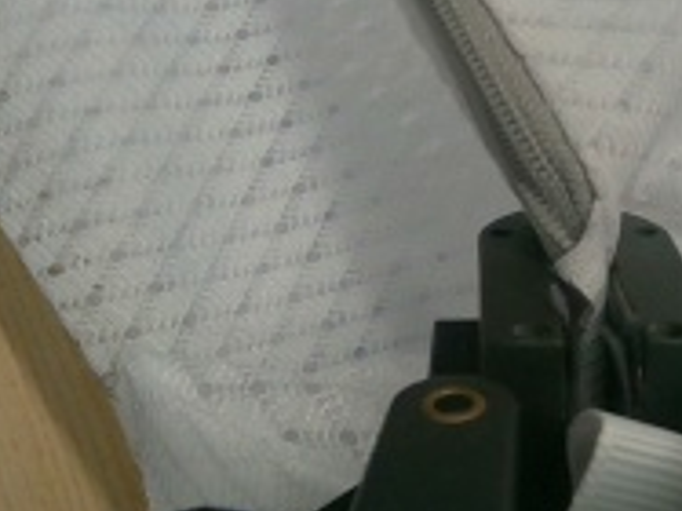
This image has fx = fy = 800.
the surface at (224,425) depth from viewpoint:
10.8 centimeters
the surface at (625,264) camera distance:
8.8 centimeters
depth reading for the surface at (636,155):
12.9 centimeters
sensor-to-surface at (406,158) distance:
13.4 centimeters
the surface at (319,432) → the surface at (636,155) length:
6.9 centimeters
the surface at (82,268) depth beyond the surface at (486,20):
2.6 centimeters
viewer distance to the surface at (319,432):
10.9 centimeters
